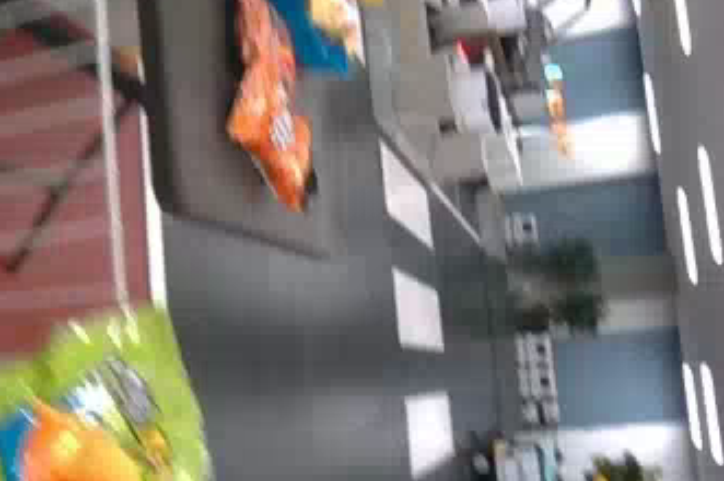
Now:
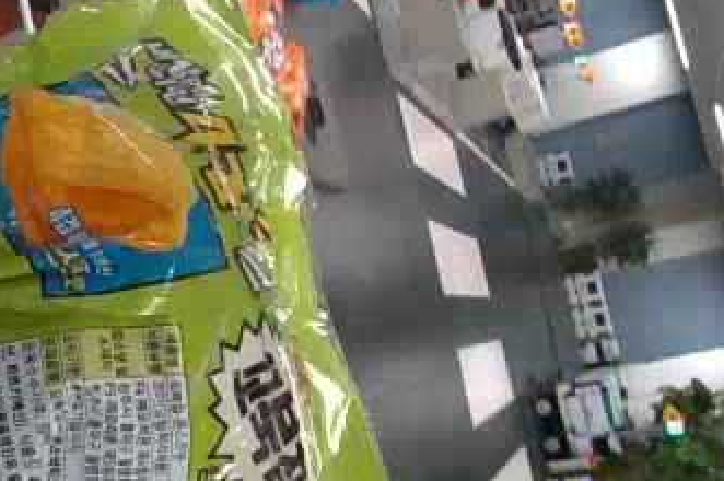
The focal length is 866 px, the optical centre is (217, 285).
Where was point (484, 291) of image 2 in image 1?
[439, 344]
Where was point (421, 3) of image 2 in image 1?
[413, 55]
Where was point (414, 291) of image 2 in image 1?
[373, 341]
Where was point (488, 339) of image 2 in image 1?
[436, 392]
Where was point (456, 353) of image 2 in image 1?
[404, 403]
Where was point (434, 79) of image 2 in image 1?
[417, 131]
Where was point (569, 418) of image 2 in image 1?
[504, 477]
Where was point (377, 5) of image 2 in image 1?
[372, 53]
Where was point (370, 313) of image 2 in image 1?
[329, 355]
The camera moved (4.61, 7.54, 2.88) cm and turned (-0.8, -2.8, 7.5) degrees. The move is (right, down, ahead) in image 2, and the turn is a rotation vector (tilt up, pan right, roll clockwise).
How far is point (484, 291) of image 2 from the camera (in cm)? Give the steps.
Same point in image 1: (439, 344)
Lens distortion: small
With the camera's turn undone = (439, 344) rotated by (0.8, 2.8, -7.5) degrees = (490, 300)
Disparity in y = 300 - 291 = 9 px, too small to triangulate
Estimated depth ~ 716.3 cm
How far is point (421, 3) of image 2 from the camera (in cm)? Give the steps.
Same point in image 1: (413, 55)
Lens distortion: small
With the camera's turn undone = (413, 55) rotated by (0.8, 2.8, -7.5) degrees = (426, 12)
Disparity in y = 12 - 3 = 9 px, too small to triangulate
Estimated depth ~ 613.0 cm
